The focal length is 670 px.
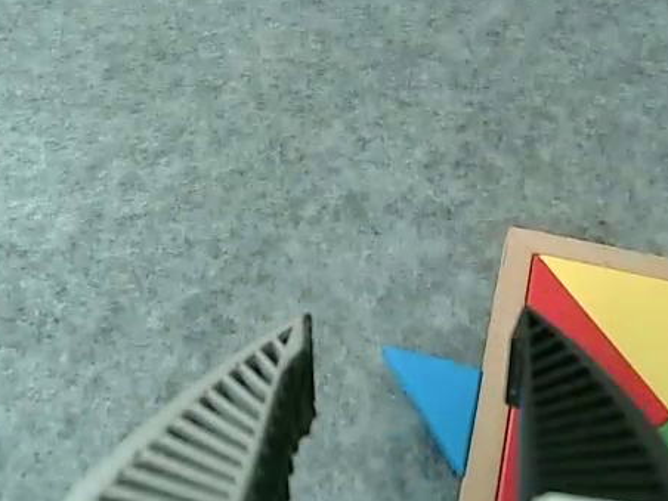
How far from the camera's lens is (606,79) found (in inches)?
11.36

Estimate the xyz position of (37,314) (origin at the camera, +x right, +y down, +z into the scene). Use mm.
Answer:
(-104, 22, 246)

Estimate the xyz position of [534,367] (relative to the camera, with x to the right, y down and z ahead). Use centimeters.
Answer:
(3.4, 2.0, 11.2)

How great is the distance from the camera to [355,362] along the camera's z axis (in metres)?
0.23

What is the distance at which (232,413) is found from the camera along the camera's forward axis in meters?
0.10

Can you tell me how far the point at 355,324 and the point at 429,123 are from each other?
98mm

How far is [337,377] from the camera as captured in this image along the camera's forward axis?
227mm

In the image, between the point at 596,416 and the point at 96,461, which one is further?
the point at 96,461

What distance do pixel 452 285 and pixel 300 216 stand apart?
6.5 centimetres

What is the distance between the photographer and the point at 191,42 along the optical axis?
0.32 m

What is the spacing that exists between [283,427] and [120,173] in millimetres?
197

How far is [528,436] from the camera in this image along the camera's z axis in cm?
9.5

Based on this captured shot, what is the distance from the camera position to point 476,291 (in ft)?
0.79

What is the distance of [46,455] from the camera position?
0.22 m

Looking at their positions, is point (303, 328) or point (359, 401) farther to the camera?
point (359, 401)

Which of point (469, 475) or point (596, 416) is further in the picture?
point (469, 475)

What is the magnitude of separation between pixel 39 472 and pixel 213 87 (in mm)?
167
